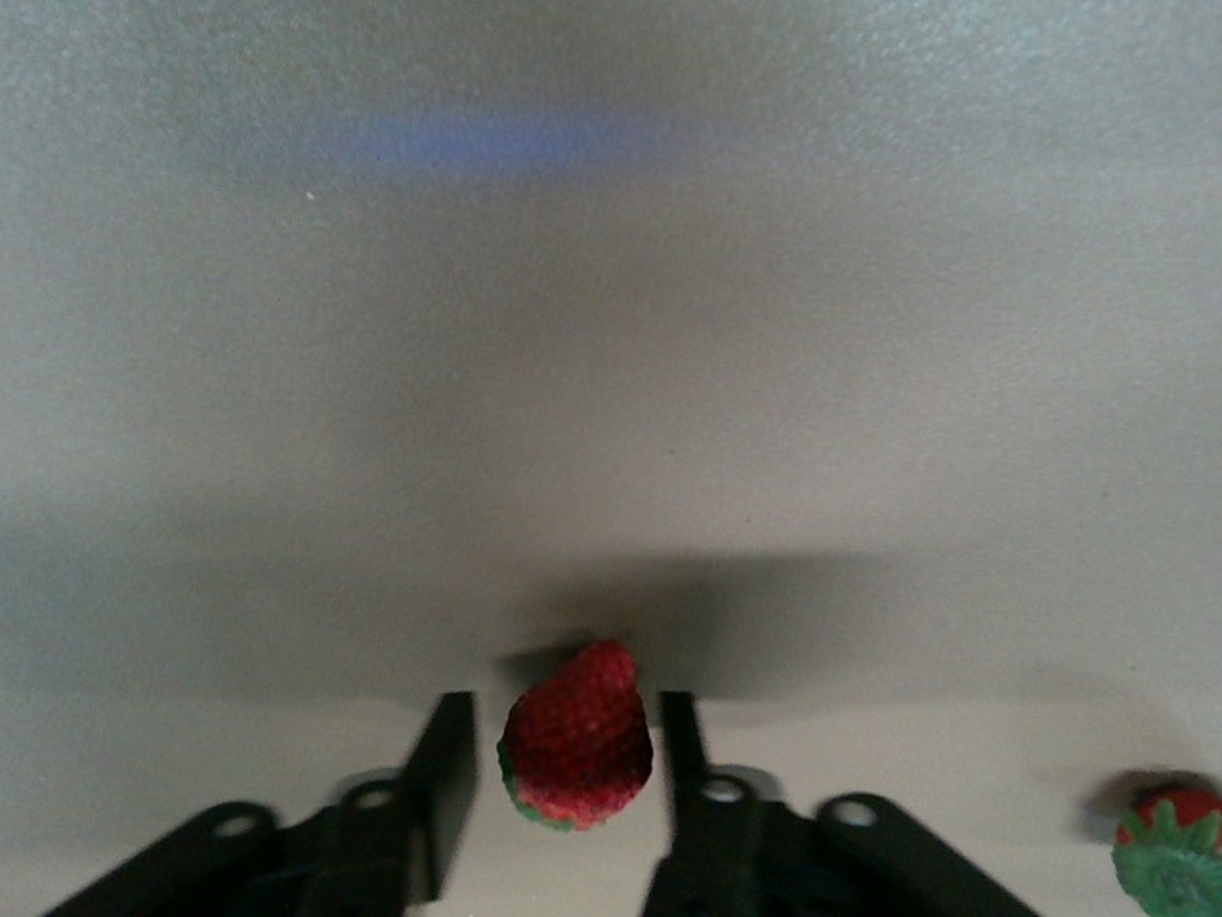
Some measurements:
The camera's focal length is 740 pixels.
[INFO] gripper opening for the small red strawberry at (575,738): 0.031 m
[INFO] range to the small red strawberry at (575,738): 0.143 m
